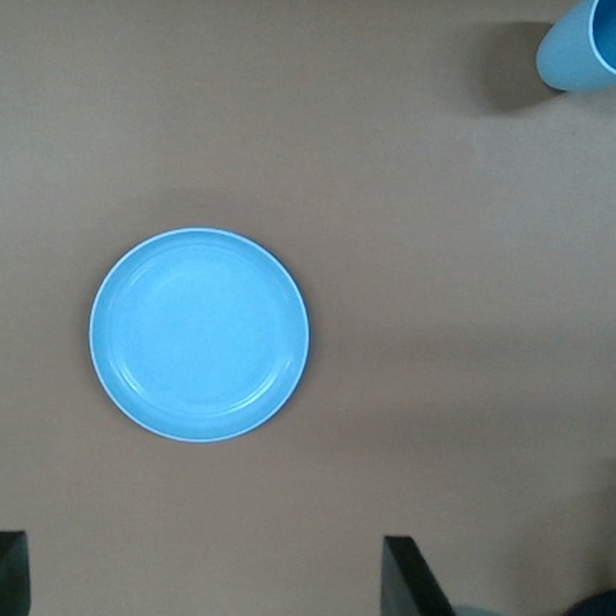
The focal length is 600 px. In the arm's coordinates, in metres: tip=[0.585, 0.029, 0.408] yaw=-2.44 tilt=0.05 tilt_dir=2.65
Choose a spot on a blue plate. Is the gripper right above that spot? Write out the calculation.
Blue plate: pixel (199, 334)
Where the gripper would land: (227, 326)
Error right in the image ≈ -0.026 m
Error up in the image ≈ -0.007 m
Image right, in the arm's axes = (cos(yaw), sin(yaw)) = (cos(-2.44), sin(-2.44)) = (-0.764, -0.645)
Image up, in the arm's axes = (-sin(yaw), cos(yaw)) = (0.645, -0.764)
Move = error right * image right + error up * image up = -0.026 * (-0.764, -0.645) + (-0.007) * (0.645, -0.764) = (0.015, 0.022) m
Target = tip + move = (0.585, 0.029) + (0.015, 0.022) = (0.600, 0.051) m
Length of the move = sqrt(0.015^2 + 0.022^2) = 0.027 m
Lined up (within 0.02 m)? 0.027 >= 0.02, so no
